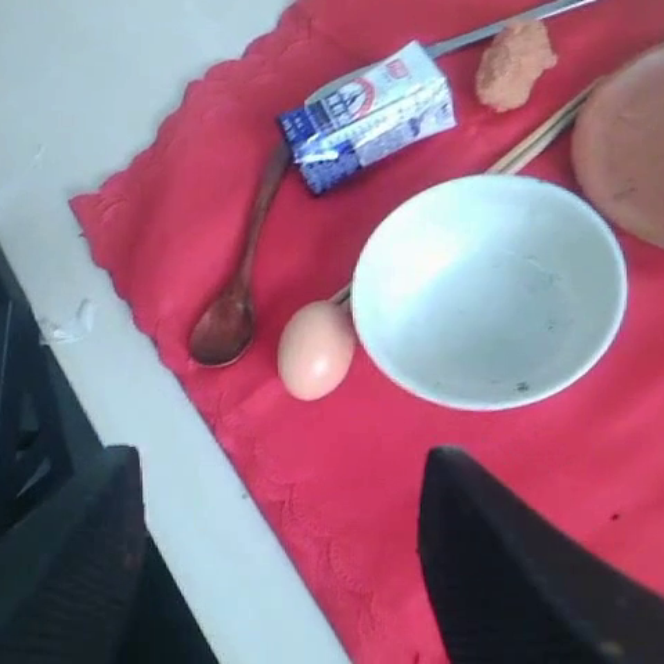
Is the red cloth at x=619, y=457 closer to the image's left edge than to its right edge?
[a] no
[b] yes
a
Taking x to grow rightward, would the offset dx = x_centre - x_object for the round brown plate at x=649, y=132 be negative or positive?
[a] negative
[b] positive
a
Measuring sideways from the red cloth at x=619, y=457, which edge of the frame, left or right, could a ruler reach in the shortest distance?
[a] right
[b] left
a
